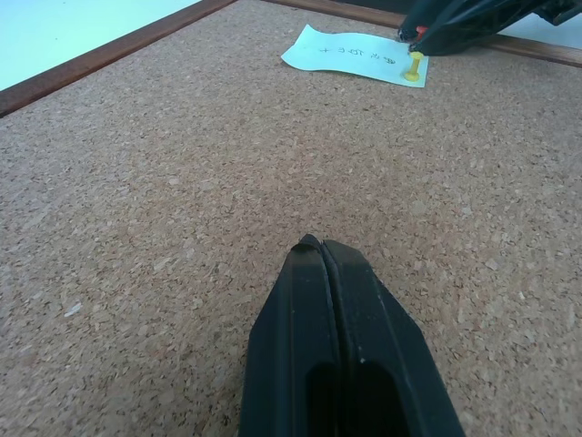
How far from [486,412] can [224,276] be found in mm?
73

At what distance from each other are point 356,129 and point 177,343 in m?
0.11

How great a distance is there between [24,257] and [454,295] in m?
0.13

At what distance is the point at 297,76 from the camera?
0.597ft

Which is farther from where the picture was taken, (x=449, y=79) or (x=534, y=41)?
(x=534, y=41)

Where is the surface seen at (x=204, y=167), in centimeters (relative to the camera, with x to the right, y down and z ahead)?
(-3.3, -2.0, 13.4)

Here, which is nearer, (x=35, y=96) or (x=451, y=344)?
(x=451, y=344)

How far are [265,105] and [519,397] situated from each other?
0.461 ft

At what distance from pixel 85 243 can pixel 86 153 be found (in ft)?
0.16

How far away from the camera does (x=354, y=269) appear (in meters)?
0.08

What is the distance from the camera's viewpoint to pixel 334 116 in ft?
0.52

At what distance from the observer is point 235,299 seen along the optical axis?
3.87 inches

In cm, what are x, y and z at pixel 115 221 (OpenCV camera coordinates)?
(-5.8, 0.1, 11.7)

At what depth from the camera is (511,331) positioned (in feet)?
0.30

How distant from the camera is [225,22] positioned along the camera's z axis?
0.758 feet

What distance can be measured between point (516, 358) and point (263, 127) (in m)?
0.12

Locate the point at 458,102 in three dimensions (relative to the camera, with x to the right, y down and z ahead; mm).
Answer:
(78, -55, 166)

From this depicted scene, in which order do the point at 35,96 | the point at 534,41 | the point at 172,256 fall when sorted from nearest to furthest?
the point at 172,256 < the point at 35,96 < the point at 534,41

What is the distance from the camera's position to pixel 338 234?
11.4cm

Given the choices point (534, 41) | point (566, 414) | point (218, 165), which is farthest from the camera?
point (534, 41)

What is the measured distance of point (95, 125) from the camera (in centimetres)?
15.4

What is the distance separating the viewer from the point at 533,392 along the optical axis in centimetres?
8.3

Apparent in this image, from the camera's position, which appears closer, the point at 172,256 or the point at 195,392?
the point at 195,392
